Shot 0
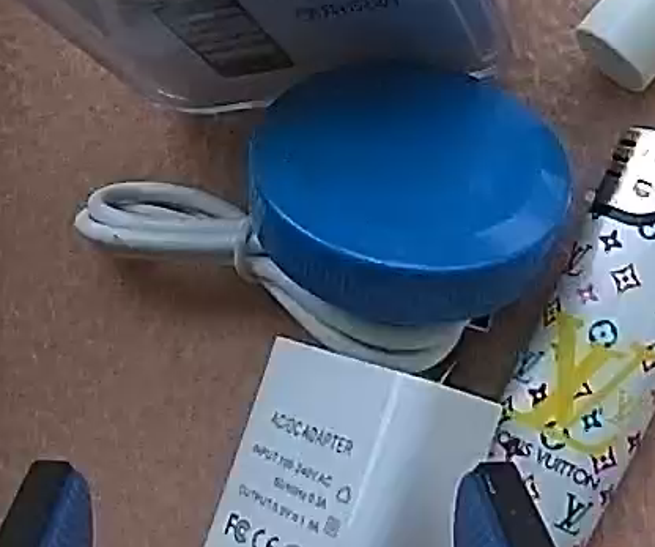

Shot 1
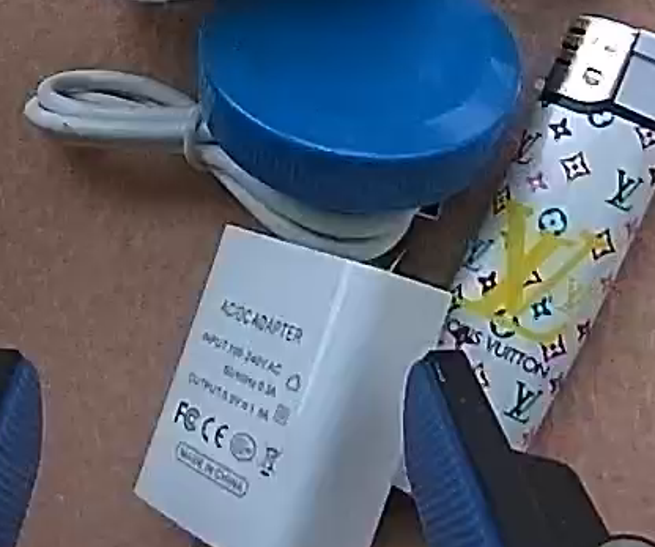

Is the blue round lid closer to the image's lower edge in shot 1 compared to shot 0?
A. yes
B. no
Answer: B.
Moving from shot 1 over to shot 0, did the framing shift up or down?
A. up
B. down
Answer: A.
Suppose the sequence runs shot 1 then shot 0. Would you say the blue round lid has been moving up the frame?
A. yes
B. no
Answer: B.
